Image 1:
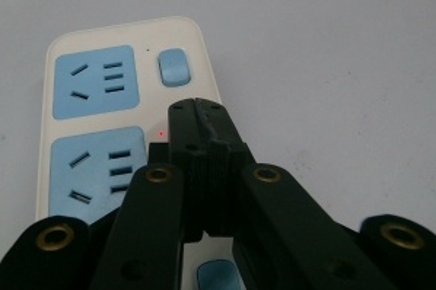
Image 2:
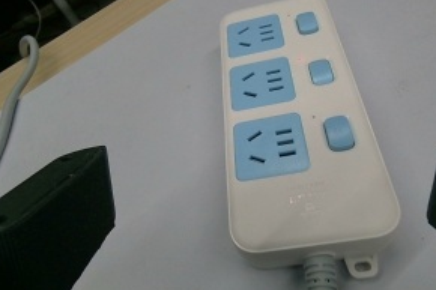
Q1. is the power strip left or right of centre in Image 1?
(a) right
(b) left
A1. (b) left

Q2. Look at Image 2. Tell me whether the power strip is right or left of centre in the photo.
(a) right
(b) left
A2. (a) right

